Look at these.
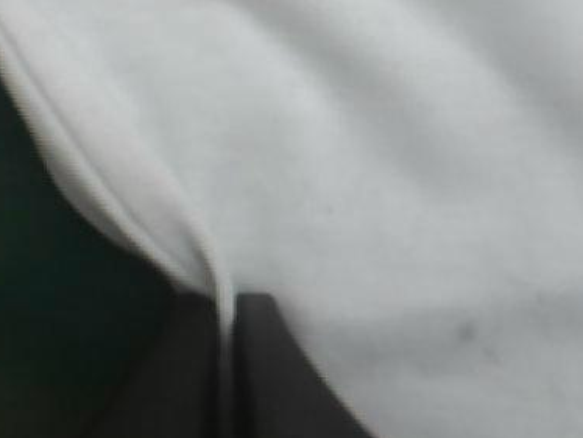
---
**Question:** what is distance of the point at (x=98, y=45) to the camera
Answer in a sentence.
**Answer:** I'd estimate 111mm.

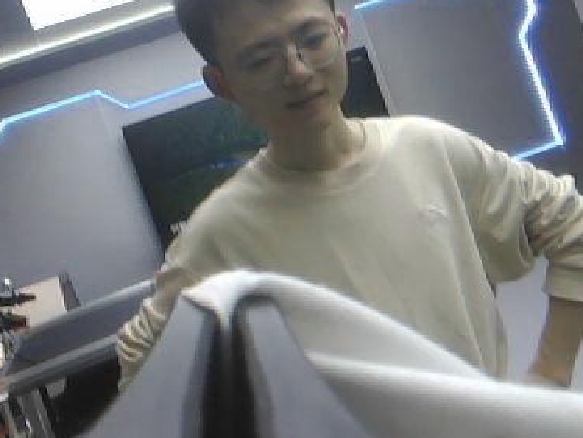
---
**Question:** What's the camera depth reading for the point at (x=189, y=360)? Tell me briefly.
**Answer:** Around 95mm.

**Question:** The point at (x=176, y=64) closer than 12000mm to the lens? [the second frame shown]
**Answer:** Yes

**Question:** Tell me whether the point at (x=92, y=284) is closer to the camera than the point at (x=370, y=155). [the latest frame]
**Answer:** No

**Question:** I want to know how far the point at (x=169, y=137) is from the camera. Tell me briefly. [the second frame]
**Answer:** Approximately 5163mm.

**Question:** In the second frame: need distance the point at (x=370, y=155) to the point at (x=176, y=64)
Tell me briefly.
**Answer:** Around 4426mm, point to point.

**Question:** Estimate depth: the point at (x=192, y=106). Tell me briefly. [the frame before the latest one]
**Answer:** 114mm.

